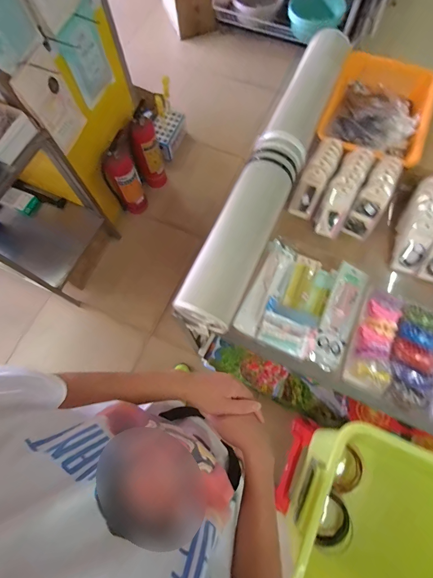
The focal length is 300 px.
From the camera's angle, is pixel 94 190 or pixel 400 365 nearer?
pixel 400 365

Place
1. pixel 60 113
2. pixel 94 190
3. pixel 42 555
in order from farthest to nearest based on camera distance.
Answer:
pixel 94 190 → pixel 60 113 → pixel 42 555

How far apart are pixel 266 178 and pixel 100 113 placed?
1.122 metres

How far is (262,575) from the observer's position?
382 millimetres

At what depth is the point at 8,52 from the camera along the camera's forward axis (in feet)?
3.055

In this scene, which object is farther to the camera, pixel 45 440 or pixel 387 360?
pixel 387 360

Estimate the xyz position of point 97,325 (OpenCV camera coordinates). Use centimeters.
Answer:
(-69.6, 21.2, 177.7)

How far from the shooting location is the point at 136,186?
1.840 metres

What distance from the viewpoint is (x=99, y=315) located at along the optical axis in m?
1.782

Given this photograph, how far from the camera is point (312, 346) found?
76.8cm

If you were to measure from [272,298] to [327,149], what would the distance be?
46.8 cm

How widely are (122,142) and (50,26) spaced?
1.798 ft

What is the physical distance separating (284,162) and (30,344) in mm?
1730

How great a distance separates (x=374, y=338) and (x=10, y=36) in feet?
4.529

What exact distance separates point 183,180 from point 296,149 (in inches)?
54.23

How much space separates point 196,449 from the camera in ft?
1.346

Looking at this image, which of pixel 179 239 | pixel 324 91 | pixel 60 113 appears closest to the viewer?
pixel 324 91

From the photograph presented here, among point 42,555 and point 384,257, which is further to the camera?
point 384,257

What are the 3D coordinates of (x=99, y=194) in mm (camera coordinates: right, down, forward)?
(-729, -589, 1889)

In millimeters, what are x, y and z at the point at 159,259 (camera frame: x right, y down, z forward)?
(-394, -207, 2106)

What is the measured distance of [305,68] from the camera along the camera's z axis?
1.032 metres

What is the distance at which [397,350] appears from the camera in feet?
2.595

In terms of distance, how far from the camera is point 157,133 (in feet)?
6.828
